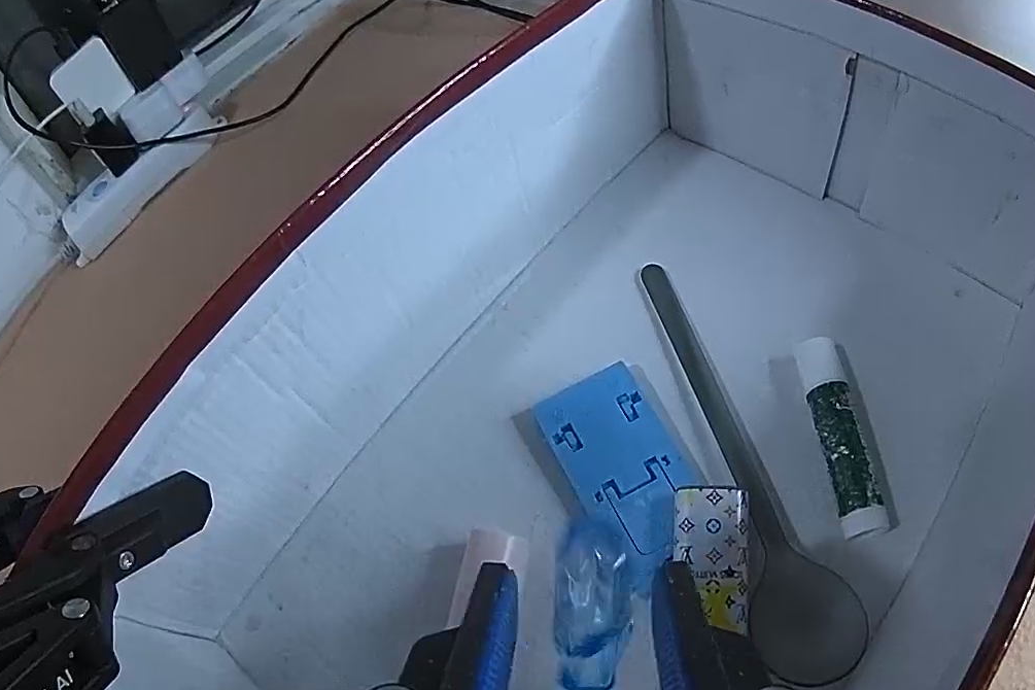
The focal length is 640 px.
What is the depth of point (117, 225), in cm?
31.6
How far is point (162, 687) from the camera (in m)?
0.15
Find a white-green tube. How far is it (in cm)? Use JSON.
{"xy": [838, 445], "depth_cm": 19.3}
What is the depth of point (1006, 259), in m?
0.21
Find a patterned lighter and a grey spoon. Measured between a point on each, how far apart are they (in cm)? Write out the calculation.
Patterned lighter: pixel (715, 538), depth ≈ 18.5 cm
Grey spoon: pixel (806, 616), depth ≈ 18.0 cm
Offset in the image plane ≈ 3.8 cm
Depth offset = 18.5 - 18.0 = 0.5 cm
Distance = sqrt(offset in the image plane^2 + depth offset^2) = sqrt(3.8^2 + 0.5^2) = 3.8 cm
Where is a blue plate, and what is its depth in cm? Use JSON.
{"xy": [612, 455], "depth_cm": 20.9}
